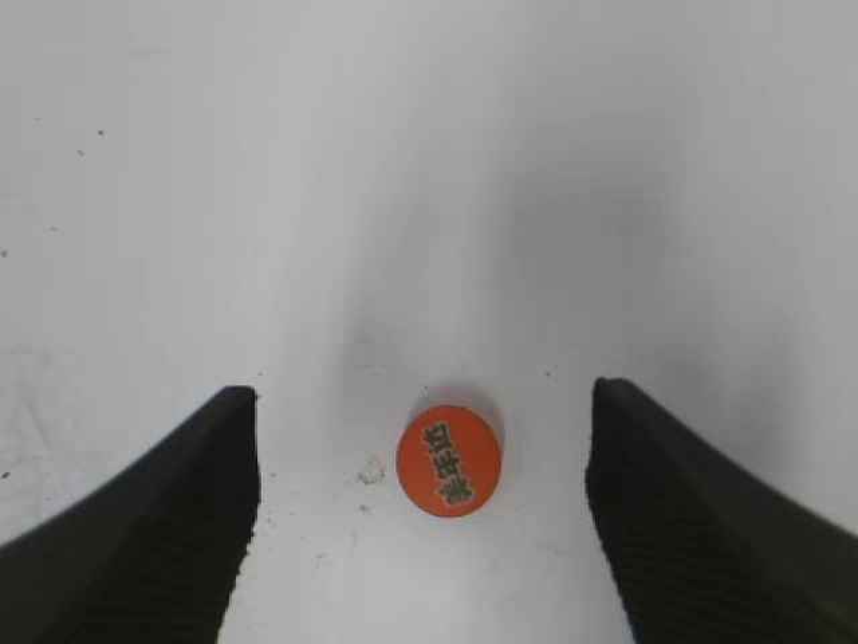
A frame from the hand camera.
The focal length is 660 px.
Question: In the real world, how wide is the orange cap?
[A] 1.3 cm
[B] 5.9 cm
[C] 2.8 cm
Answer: [C] 2.8 cm

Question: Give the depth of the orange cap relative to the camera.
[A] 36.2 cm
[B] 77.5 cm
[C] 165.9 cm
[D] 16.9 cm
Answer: [D] 16.9 cm

